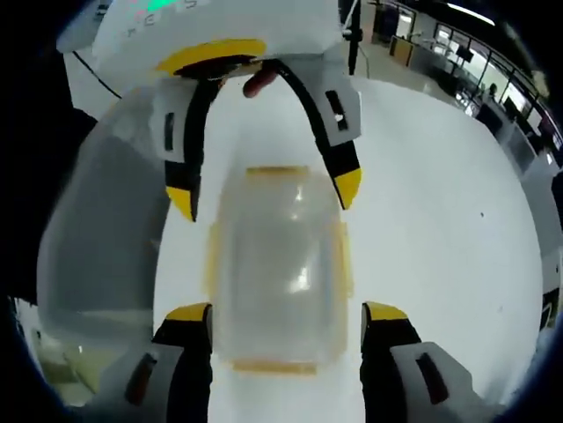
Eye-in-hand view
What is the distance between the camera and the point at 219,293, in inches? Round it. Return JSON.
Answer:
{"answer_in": 8}
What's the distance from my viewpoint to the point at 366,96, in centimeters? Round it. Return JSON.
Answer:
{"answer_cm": 38}
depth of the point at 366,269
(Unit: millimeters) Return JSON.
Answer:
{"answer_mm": 204}
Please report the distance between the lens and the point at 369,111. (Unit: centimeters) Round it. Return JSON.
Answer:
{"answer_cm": 34}
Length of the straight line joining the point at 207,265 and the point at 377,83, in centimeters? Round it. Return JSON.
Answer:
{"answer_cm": 66}
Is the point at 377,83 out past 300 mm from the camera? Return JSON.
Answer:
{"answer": true}
